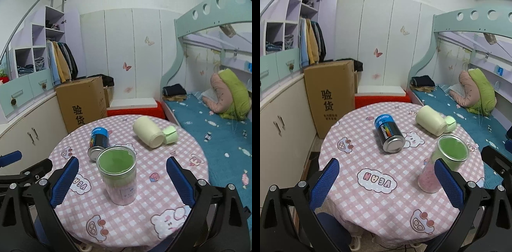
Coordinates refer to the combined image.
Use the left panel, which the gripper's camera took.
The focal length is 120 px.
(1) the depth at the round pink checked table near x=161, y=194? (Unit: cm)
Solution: 24.9 cm
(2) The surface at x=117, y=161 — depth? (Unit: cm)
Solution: 22.2 cm
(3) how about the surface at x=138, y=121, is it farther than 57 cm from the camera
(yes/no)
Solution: no
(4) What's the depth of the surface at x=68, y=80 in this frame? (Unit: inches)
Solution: 51.8 in
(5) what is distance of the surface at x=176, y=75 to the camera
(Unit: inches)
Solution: 62.3 in
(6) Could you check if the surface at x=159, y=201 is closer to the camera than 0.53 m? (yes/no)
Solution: yes
